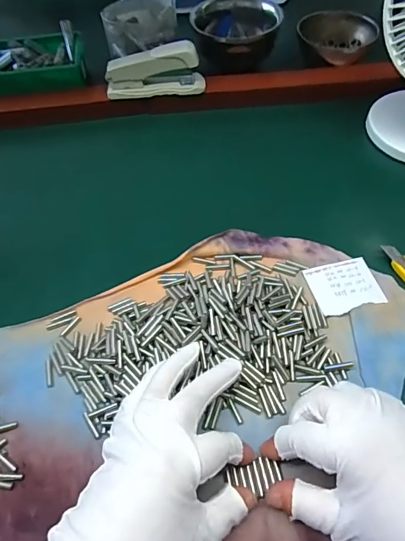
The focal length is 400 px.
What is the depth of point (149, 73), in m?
0.493
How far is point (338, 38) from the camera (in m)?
0.551
